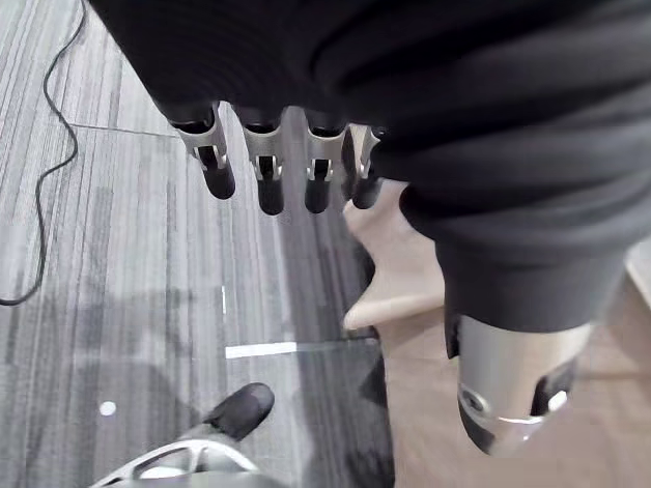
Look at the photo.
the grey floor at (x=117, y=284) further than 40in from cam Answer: No.
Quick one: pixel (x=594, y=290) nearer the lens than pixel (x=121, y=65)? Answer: Yes.
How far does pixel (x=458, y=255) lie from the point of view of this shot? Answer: About 2.7in.
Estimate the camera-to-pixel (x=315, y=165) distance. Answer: About 6.3in.
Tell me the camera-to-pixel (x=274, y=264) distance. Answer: About 28.7in.
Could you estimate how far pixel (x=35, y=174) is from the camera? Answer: About 25.5in.
